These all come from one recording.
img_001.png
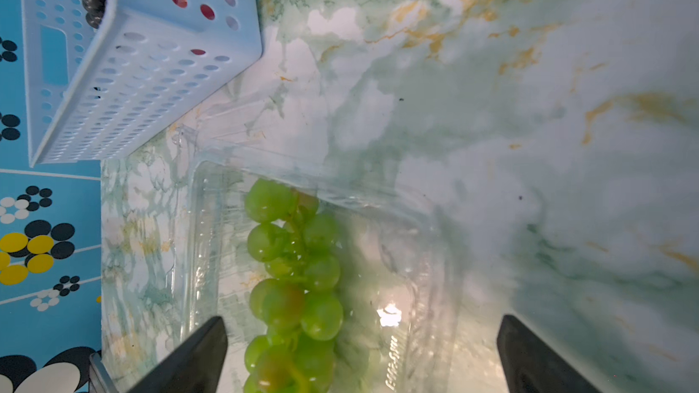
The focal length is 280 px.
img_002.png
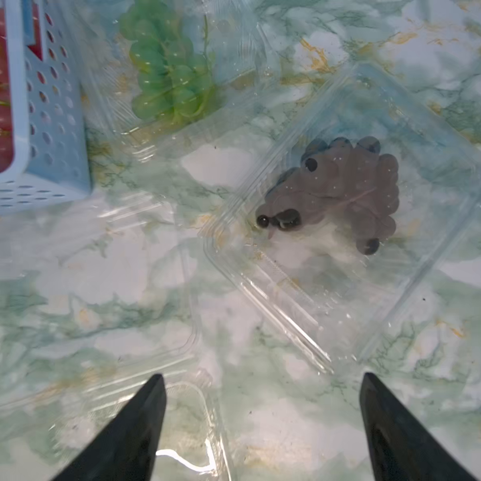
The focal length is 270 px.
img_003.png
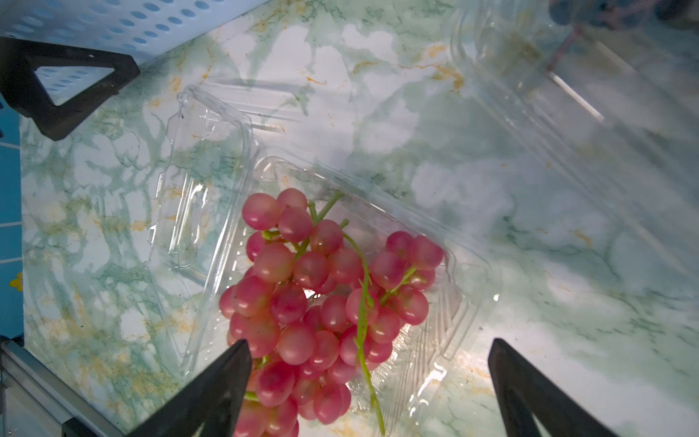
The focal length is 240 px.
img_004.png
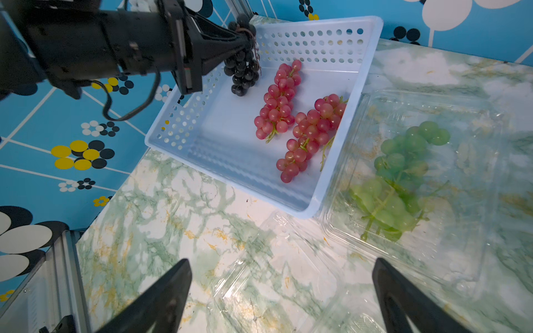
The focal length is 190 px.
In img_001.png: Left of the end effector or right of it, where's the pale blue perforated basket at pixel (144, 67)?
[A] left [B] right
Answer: A
